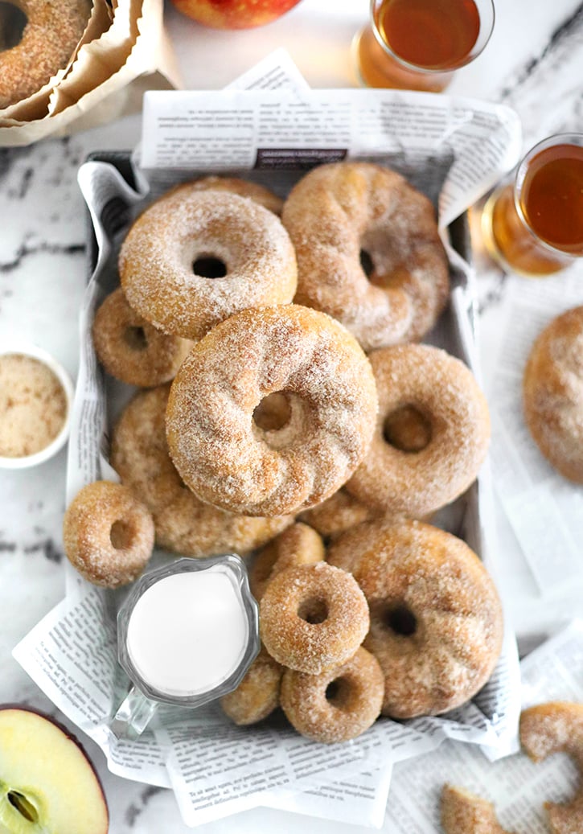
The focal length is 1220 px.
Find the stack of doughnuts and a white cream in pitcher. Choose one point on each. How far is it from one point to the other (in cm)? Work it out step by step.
Stack of doughnuts: pixel (310, 433), depth ≈ 50.8 cm
White cream in pitcher: pixel (187, 632), depth ≈ 51.1 cm
Offset in the image plane ≈ 9.8 cm
Depth offset = 51.1 − 50.8 = 0.3 cm
Straight-line distance = √(offset in the image plane² + depth offset²) = √(9.8² + 0.3²) = 9.8 cm
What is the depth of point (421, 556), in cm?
54.0
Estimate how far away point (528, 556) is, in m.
0.589
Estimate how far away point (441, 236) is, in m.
0.577
